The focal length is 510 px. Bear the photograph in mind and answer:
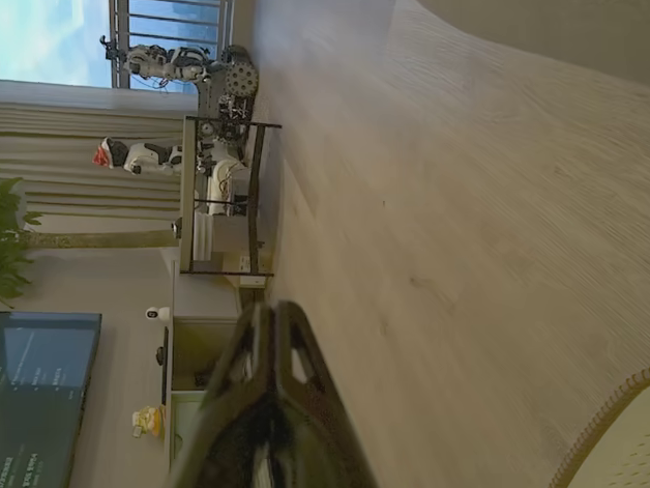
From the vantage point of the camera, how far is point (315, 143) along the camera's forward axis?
1868 millimetres

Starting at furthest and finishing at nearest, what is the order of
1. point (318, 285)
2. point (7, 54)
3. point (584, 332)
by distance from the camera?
point (7, 54)
point (318, 285)
point (584, 332)

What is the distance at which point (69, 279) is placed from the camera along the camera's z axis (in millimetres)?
3056

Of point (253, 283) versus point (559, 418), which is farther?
point (253, 283)

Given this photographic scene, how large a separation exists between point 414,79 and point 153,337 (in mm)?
2134

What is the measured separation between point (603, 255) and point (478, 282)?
0.843 feet

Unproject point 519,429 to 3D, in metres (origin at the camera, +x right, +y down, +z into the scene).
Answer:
(0.275, 0.266, 0.778)

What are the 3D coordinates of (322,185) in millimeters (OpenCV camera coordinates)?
(-11, -196, 1775)

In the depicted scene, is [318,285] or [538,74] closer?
[538,74]

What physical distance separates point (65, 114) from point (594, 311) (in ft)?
12.059

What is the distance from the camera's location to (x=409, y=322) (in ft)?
3.693

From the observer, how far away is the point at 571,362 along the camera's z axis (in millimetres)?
679

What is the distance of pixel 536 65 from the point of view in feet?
2.441

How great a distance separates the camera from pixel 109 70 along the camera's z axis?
12.098ft

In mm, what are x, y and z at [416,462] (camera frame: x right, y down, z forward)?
(182, 442, 1077)

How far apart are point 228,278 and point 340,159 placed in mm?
1235

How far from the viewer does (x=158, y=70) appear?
319.9cm

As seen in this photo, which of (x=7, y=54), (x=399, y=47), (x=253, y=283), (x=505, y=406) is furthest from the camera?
(x=7, y=54)

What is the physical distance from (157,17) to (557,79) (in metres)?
3.558

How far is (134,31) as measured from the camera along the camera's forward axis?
361.4cm

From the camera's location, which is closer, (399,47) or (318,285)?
(399,47)

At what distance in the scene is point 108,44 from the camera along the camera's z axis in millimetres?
3171

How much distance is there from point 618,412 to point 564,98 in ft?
1.381
